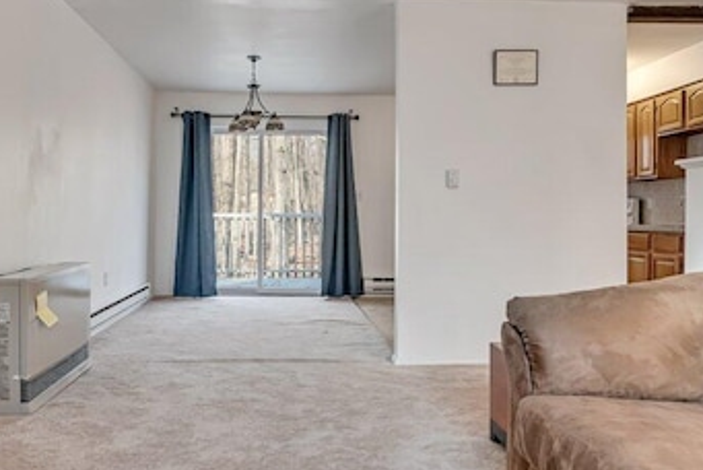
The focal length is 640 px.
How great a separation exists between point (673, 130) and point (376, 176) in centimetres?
314

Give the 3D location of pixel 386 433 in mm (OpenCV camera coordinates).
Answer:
(139, 836, 2770)

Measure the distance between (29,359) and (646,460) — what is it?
261 cm

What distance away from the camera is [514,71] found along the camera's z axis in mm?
4130

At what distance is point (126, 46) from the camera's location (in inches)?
203

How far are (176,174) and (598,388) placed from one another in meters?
6.02

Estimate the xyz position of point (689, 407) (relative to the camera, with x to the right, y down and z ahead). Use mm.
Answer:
(919, 466, 1843)

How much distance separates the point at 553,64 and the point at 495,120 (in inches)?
20.8

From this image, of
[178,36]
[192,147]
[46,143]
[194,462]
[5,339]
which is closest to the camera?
[194,462]

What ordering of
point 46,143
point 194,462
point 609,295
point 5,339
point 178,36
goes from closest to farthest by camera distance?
point 609,295
point 194,462
point 5,339
point 46,143
point 178,36

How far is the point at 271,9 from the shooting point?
13.8 ft

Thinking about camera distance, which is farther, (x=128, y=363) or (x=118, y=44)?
(x=118, y=44)

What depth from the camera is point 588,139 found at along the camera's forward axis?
421 centimetres

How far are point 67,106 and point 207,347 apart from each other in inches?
74.9

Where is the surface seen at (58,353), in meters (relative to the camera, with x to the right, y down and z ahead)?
(-1.54, 0.62, 3.28)

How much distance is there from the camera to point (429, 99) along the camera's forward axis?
407 centimetres

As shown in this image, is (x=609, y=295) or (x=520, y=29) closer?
(x=609, y=295)

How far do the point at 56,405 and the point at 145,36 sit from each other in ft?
9.78

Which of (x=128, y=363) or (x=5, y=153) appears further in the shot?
(x=128, y=363)

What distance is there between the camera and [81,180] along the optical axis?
4.50 m

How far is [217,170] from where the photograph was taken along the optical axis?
24.5 ft

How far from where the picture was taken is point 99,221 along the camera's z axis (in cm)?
500

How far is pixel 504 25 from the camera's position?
13.6 ft
